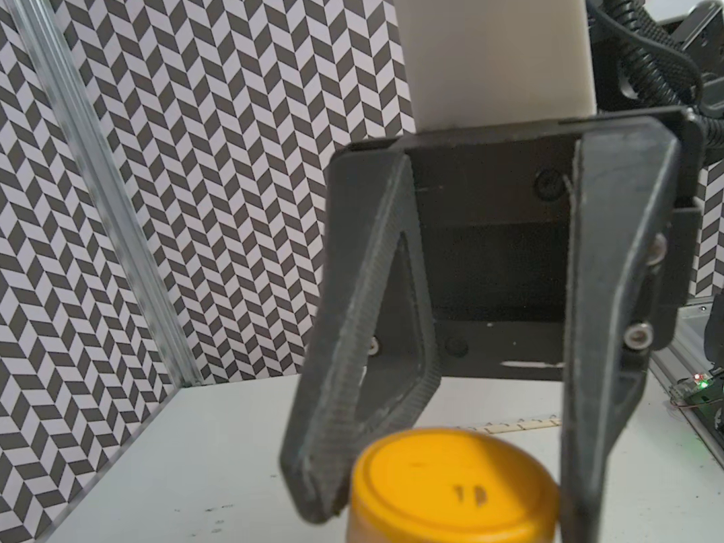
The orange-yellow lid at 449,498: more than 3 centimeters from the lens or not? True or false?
True
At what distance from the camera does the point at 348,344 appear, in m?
Approx. 0.089 meters
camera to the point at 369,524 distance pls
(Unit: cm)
Approx. 6.4 centimeters
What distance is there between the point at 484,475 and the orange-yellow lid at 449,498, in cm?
Approx. 0.8 centimeters
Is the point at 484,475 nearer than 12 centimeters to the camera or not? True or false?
True
